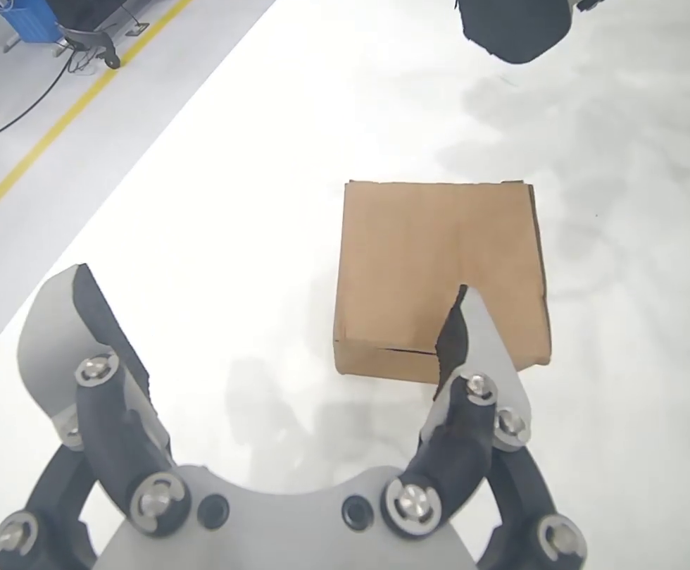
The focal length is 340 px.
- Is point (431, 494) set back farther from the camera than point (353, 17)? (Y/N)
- N.
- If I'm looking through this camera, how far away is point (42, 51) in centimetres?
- 175.5 cm.
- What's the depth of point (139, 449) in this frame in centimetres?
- 6.0 cm.
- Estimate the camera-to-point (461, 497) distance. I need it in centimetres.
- 7.1 cm.
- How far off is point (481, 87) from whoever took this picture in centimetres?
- 30.8 cm.
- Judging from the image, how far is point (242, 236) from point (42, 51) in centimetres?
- 281.2 cm.
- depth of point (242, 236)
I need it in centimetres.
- 25.3 cm.
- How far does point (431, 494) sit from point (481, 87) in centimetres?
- 34.1 cm.
